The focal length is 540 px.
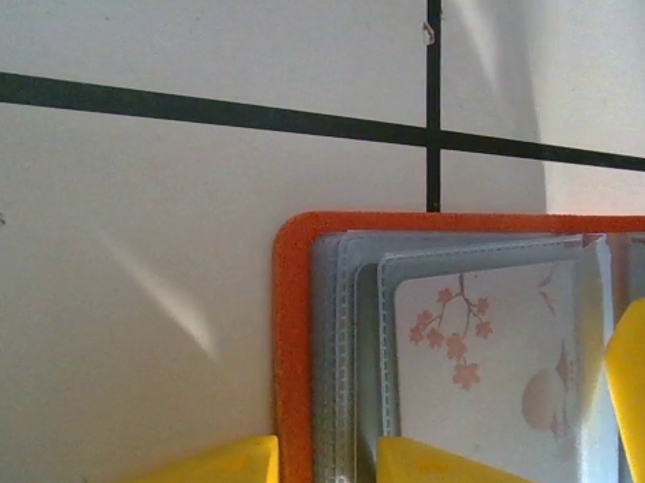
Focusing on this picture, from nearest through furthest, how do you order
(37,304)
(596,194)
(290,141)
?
(37,304), (290,141), (596,194)

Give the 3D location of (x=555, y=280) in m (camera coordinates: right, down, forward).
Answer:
(0.051, 0.009, 0.119)

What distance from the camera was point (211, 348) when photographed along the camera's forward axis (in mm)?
87

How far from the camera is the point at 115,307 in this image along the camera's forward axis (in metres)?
0.079

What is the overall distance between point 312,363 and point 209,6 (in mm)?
62

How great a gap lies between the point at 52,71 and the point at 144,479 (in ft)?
0.189

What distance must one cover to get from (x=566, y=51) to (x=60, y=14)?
0.116 meters

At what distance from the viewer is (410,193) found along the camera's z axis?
0.110 metres

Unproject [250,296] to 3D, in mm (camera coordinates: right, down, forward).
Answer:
(-12, 9, 91)

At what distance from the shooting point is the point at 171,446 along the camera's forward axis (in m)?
0.084

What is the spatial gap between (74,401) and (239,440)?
28 mm

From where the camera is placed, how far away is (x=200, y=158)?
0.086m

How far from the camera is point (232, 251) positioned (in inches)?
3.51

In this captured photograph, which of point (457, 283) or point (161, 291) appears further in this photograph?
point (457, 283)

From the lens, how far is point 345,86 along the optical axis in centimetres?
10.1

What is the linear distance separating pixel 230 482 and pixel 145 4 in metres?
0.070

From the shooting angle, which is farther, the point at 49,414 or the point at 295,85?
the point at 295,85

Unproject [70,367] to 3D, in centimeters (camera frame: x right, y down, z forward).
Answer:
(-3.6, 1.8, 7.6)

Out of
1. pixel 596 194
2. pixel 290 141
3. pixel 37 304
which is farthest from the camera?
pixel 596 194

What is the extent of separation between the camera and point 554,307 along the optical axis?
0.391ft

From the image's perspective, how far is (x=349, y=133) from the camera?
0.102m

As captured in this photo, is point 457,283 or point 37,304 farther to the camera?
point 457,283
